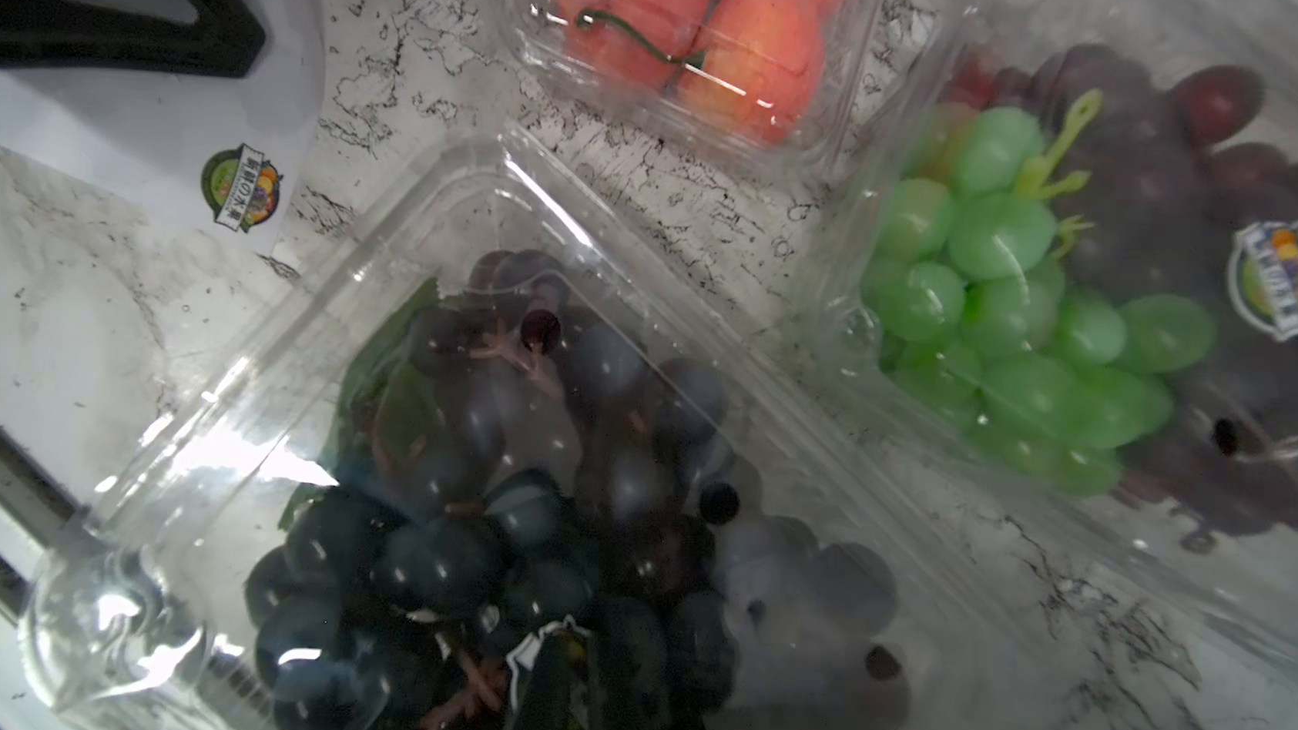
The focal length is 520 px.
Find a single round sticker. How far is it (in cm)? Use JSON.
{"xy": [242, 189], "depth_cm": 16.3}
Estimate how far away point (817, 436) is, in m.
0.181
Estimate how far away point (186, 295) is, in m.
0.159
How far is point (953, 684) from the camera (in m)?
0.182
